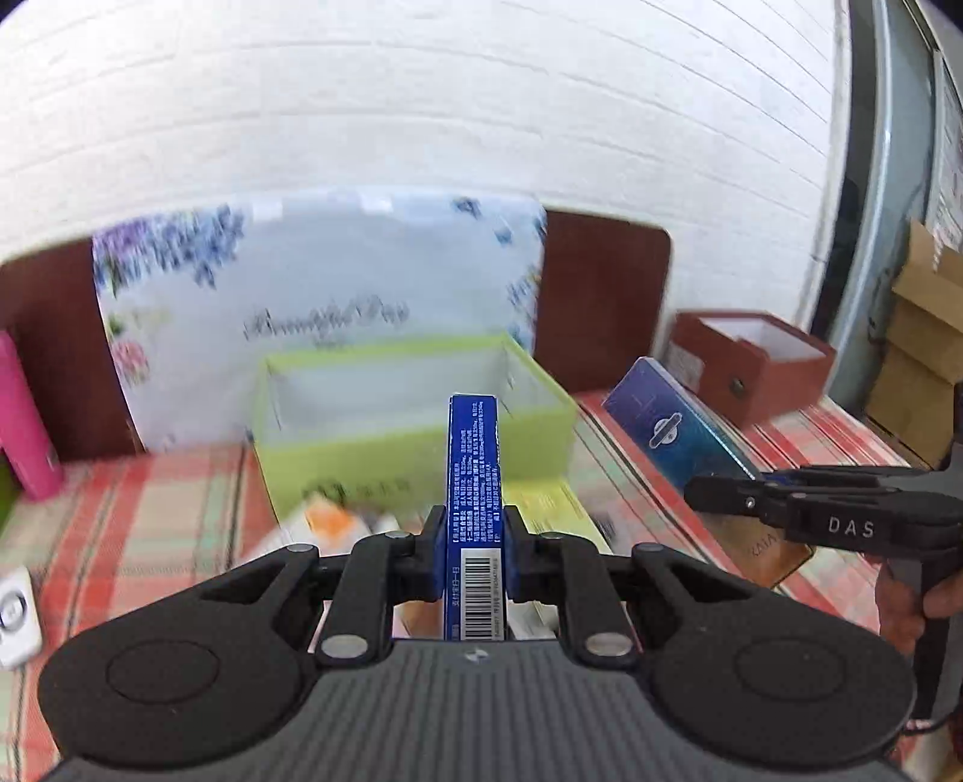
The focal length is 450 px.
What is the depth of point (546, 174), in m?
0.462
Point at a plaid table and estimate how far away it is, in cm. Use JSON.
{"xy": [180, 499], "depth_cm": 36.4}
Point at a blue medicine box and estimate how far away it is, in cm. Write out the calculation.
Position in the image: (474, 481)
Edges: (448, 517), (503, 517)
Apparent size = 503 − 448 = 55 px
Actual size ≈ 1.7 cm
Distance = focal length × actual size ÷ apparent size = 450 × 1.7 ÷ 55 = 13.9 cm
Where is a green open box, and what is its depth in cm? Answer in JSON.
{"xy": [415, 397], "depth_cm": 51.1}
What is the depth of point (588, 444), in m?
0.501
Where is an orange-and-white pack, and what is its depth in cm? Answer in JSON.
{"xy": [328, 520], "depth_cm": 31.2}
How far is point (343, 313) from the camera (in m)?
0.438
